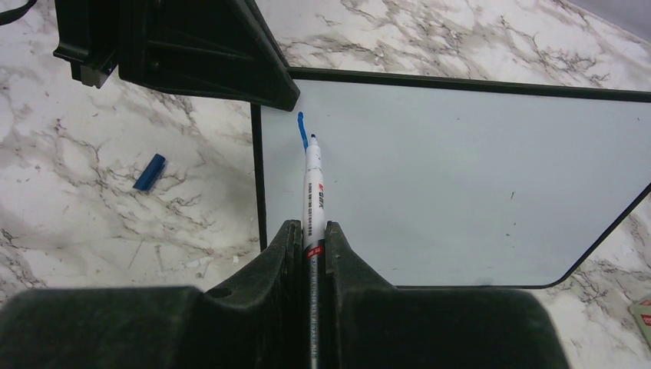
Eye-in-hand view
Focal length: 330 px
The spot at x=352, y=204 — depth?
Approx. 248 mm.

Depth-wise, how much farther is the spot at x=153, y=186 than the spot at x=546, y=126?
Approx. 131 mm.

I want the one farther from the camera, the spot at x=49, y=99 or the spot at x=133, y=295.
The spot at x=49, y=99.

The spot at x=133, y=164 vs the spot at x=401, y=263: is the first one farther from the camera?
Yes.

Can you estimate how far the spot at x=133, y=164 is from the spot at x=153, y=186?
Approx. 33 mm.

